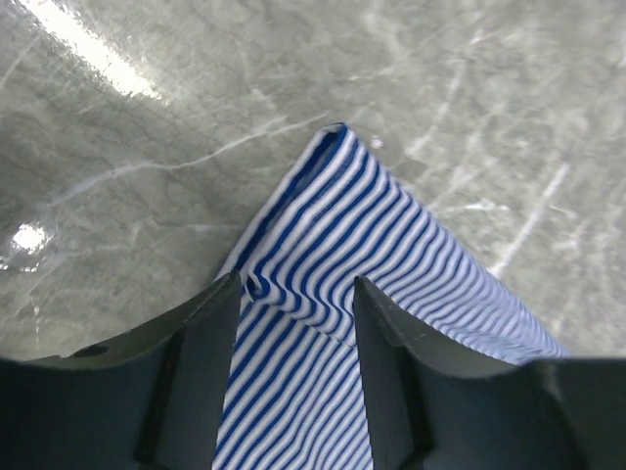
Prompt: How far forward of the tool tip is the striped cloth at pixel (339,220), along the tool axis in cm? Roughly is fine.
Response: 6

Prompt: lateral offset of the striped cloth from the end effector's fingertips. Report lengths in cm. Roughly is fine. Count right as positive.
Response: 2

